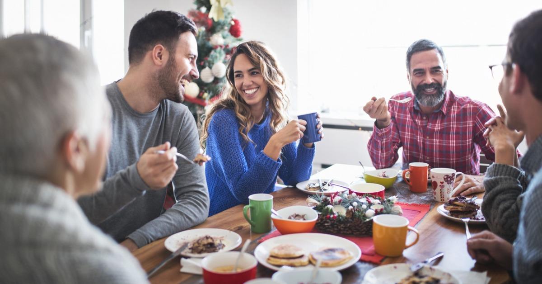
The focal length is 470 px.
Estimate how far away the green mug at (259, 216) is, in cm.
150.0
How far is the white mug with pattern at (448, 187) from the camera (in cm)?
185.4
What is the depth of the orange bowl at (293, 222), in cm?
144.2
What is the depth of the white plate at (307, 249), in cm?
135.7
